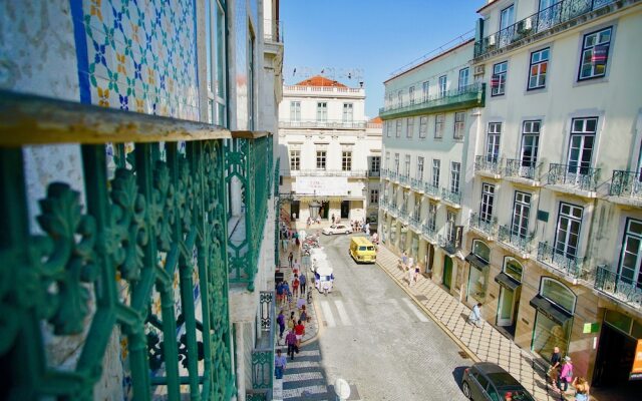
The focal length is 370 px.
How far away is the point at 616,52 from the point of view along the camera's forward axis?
11.4 m

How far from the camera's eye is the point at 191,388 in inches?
75.2

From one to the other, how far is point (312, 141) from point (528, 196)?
2298cm

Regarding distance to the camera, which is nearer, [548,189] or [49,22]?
[49,22]

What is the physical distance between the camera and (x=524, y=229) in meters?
15.3

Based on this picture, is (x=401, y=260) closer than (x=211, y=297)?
No

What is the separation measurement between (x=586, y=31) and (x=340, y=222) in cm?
2737

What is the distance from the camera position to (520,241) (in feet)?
49.7

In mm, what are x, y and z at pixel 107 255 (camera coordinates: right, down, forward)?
(-609, 156, 1044)

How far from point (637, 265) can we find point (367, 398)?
917 cm

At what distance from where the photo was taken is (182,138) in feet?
4.50

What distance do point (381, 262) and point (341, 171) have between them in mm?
12087

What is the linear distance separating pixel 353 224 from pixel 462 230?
699 inches

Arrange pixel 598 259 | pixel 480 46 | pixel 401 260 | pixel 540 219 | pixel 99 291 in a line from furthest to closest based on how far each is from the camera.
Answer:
pixel 401 260
pixel 480 46
pixel 540 219
pixel 598 259
pixel 99 291

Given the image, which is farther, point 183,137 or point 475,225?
point 475,225

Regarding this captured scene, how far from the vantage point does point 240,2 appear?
7.59 m

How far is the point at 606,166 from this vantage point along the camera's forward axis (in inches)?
459

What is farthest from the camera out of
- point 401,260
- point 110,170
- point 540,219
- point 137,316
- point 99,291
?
point 401,260

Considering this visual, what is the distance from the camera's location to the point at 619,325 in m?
11.6

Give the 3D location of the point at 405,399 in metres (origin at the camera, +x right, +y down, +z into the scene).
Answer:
(2.82, 6.62, 12.16)

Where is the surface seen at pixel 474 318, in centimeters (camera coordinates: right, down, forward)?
(729, 558, 1731)

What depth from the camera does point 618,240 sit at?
11273 mm

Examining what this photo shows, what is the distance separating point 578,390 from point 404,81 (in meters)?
22.4
